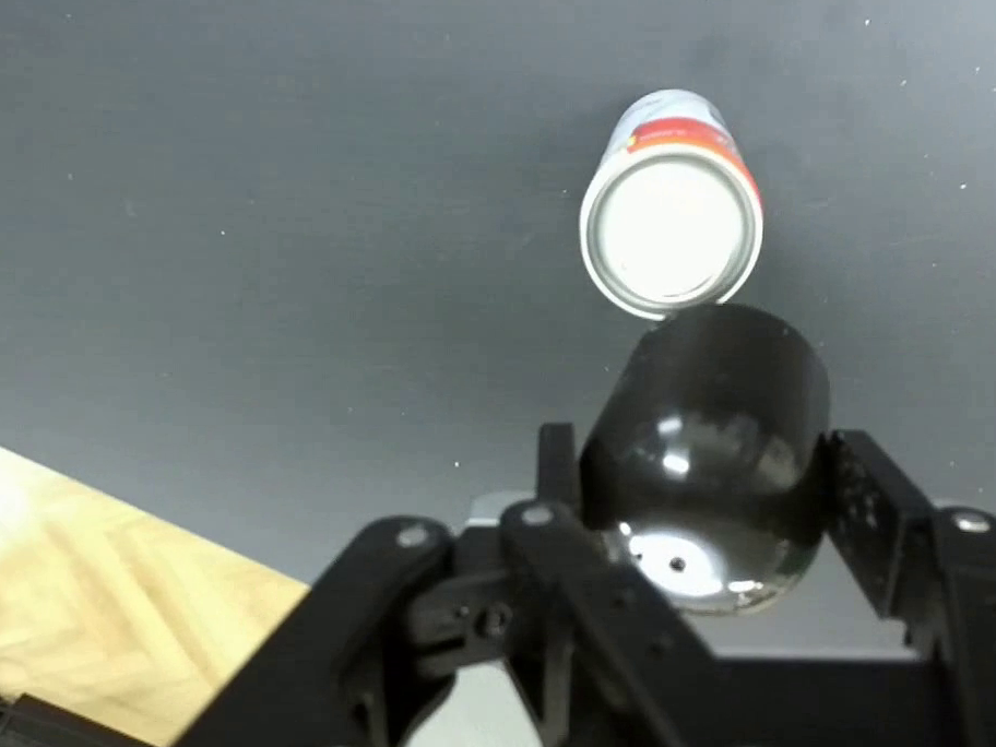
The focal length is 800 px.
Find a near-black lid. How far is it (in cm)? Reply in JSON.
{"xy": [715, 365], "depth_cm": 16.1}
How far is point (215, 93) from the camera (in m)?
0.37
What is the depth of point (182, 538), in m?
1.55
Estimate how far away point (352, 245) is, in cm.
39.7
